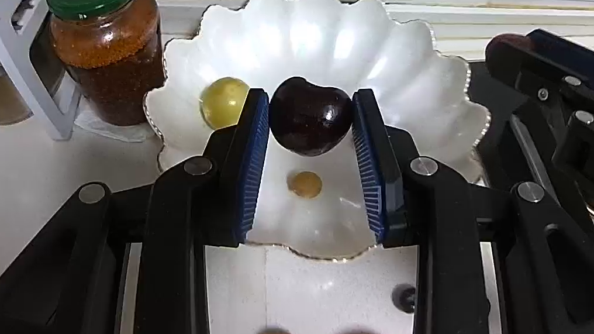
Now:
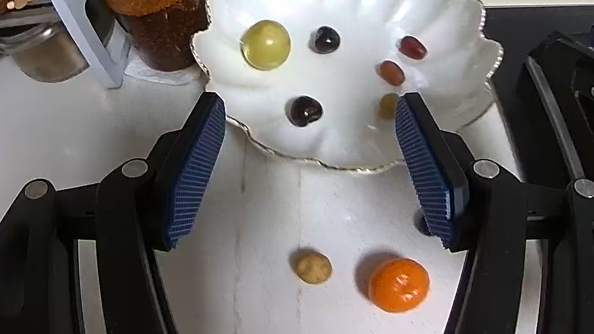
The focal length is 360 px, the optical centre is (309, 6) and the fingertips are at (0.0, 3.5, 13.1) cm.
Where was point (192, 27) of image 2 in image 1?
[146, 82]
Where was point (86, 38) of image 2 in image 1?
[30, 87]
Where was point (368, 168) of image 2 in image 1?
[344, 257]
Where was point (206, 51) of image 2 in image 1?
[160, 111]
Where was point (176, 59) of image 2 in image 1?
[129, 115]
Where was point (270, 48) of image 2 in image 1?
[232, 110]
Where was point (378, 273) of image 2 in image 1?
out of view
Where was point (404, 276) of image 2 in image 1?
out of view
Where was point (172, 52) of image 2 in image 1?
[125, 107]
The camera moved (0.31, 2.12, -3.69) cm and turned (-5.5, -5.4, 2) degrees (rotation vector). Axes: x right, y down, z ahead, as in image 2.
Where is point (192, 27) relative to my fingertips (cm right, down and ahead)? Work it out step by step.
Same point in image 1: (146, 82)
Lens distortion: too large to triangulate
Depth ≈ 34.1 cm
Right of the camera ≈ -11.6 cm
Down from the camera ≈ 2.1 cm
Offset = (right, down, depth) - fingertips = (-11.6, 2.1, 34.1) - (0.0, 3.5, 13.1) = (-11.6, -1.4, 21.0) cm
Would the fingertips close on that exact spot? no
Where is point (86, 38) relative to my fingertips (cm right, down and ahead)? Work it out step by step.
Same point in image 1: (30, 87)
Lens distortion: too large to triangulate
Depth ≈ 28.1 cm
Right of the camera ≈ -20.2 cm
Down from the camera ≈ 2.9 cm
Offset = (right, down, depth) - fingertips = (-20.2, 2.9, 28.1) - (0.0, 3.5, 13.1) = (-20.2, -0.6, 15.0) cm
Would the fingertips close on that exact spot? no
